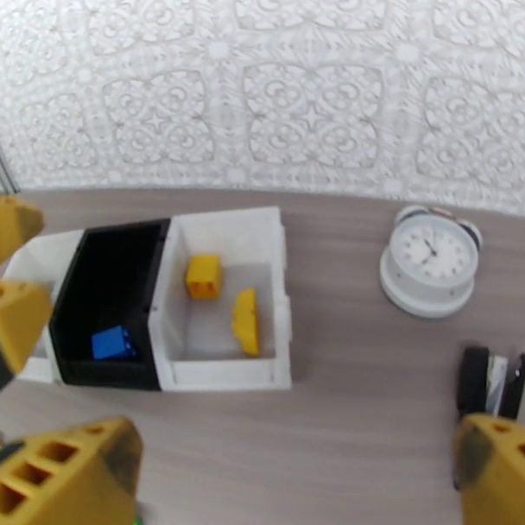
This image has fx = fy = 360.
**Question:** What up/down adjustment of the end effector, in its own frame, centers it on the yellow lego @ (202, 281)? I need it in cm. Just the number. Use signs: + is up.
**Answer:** -10.4

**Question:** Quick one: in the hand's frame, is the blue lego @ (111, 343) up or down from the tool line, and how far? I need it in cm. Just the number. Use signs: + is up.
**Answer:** -13.5

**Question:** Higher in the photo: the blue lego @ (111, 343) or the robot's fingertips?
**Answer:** the blue lego @ (111, 343)

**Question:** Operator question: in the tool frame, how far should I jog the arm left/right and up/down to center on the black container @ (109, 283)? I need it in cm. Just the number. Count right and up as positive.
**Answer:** -24.8, -12.4

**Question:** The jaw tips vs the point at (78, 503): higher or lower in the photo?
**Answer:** higher

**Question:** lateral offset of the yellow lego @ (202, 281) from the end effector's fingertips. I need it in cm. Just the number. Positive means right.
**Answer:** -10.9

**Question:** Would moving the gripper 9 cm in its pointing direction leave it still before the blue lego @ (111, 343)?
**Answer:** yep

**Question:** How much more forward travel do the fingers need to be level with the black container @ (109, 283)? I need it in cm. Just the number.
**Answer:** 30.0

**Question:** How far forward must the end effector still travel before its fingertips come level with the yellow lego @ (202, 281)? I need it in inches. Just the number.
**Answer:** 10.7

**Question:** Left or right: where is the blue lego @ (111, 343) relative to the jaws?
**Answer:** left

